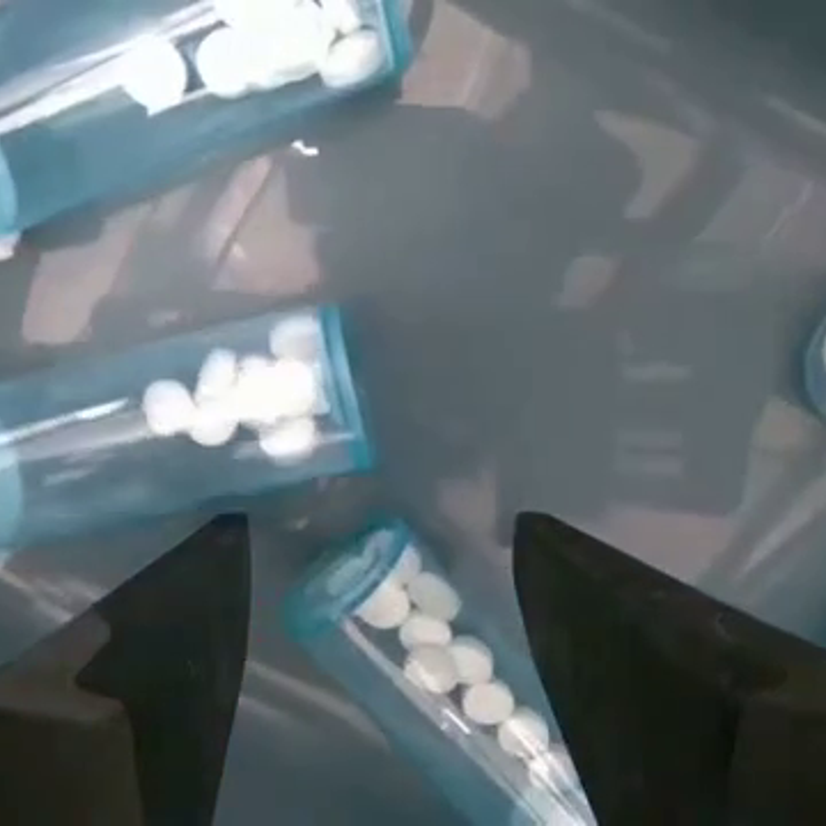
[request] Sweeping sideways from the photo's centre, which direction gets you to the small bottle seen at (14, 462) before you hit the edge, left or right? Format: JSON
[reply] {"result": "left"}
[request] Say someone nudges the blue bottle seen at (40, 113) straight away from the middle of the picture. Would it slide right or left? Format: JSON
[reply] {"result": "left"}
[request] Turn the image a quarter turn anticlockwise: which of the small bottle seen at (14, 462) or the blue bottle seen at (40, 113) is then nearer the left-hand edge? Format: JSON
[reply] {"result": "the blue bottle"}
